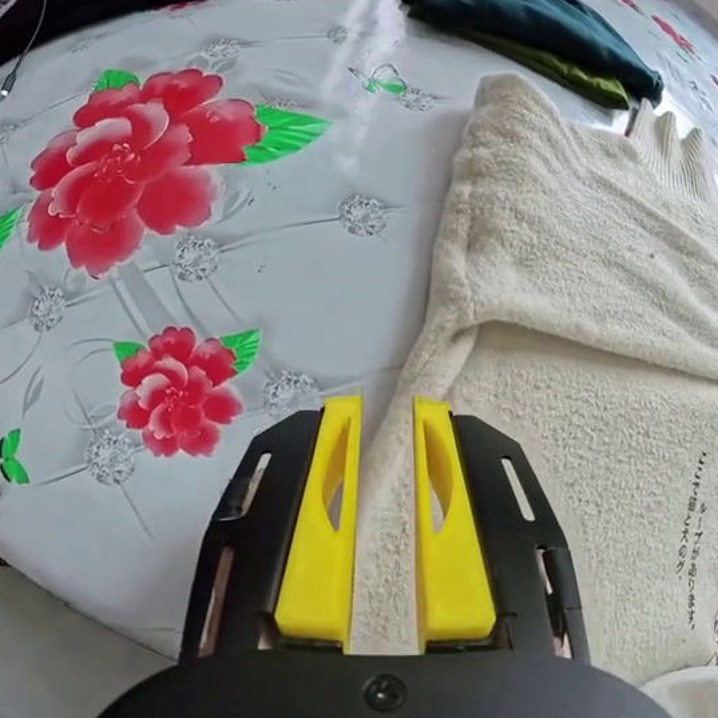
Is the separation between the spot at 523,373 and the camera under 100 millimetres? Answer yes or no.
No

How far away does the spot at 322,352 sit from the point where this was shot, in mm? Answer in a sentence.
The estimated depth of the spot at 322,352 from the camera is 219 millimetres.

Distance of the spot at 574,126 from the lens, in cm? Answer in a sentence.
In this image, the depth of the spot at 574,126 is roughly 28.1 centimetres.

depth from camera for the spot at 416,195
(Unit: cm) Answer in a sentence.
From the viewpoint of this photo, the spot at 416,195 is 25.1 centimetres away.

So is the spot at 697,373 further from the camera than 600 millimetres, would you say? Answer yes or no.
No

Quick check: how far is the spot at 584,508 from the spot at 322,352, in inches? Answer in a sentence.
The estimated distance from the spot at 322,352 to the spot at 584,508 is 7.8 inches.

